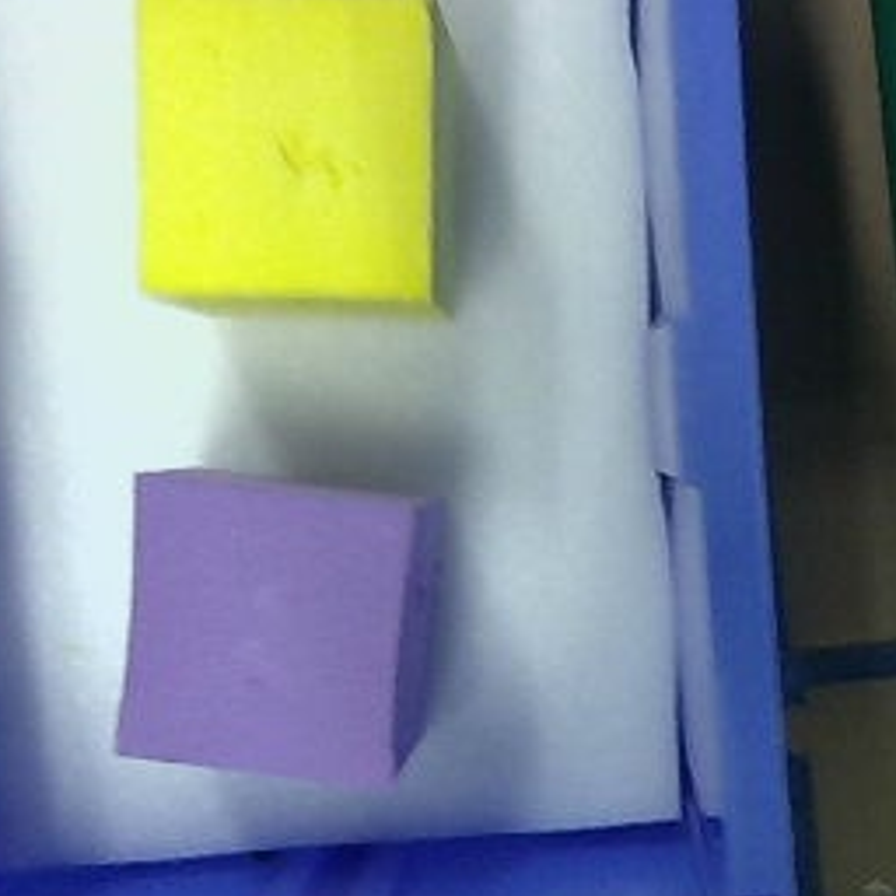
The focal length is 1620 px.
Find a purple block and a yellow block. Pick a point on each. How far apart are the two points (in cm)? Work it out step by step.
Purple block: at (278, 624), depth ≈ 34.0 cm
Yellow block: at (288, 148), depth ≈ 32.7 cm
Gap across the image ≈ 9.7 cm
Depth gap = 34.0 − 32.7 = 1.3 cm
Straight-line distance = √(gap across the image² + depth gap²) = √(9.7² + 1.3²) = 9.8 cm
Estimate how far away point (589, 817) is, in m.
0.400
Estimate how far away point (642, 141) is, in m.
0.376
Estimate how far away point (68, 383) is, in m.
0.389
